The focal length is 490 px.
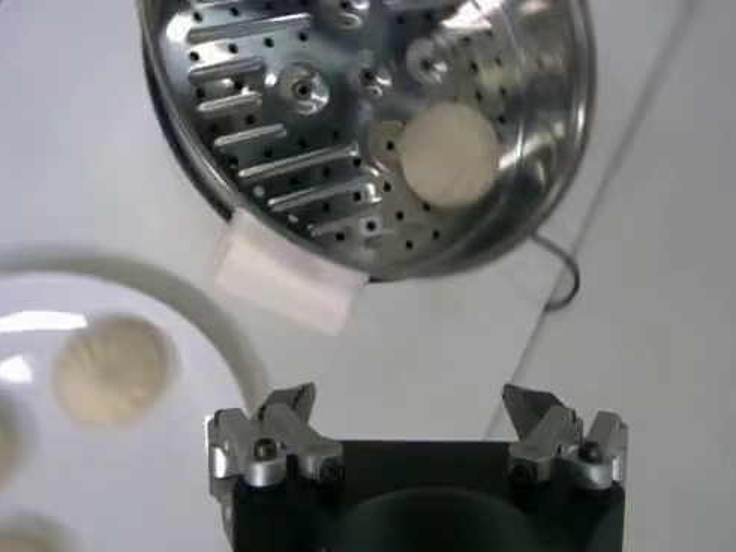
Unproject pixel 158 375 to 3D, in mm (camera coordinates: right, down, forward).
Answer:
(-178, 85, 422)

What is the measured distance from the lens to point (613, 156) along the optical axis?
63.2cm

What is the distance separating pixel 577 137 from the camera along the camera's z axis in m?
0.333

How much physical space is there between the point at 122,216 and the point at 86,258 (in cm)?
4.5

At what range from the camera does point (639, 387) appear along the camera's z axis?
2.026 ft

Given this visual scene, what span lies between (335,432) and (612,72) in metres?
0.587

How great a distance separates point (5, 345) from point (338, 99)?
0.316 meters

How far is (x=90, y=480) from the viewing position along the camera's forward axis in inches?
15.99

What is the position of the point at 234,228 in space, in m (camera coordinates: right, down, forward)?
(-0.082, -0.029, 0.306)

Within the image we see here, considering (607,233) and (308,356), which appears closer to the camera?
(308,356)

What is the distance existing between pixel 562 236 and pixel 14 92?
1.872 ft

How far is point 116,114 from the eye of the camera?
43.6cm

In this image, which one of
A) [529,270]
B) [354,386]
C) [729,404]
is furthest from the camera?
[729,404]

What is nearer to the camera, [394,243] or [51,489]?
[394,243]

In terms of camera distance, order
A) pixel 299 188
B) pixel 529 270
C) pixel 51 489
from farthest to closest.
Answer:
pixel 529 270 > pixel 51 489 > pixel 299 188

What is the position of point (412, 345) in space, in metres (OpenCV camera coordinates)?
(0.048, 0.073, 0.514)

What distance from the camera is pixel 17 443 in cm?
39.1

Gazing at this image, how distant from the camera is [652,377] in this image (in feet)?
2.057

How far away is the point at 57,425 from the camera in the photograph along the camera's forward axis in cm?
40.1

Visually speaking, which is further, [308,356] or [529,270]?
[529,270]

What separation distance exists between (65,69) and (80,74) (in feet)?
0.037

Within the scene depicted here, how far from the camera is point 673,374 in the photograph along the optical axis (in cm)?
64.0

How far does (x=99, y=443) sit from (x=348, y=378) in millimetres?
219
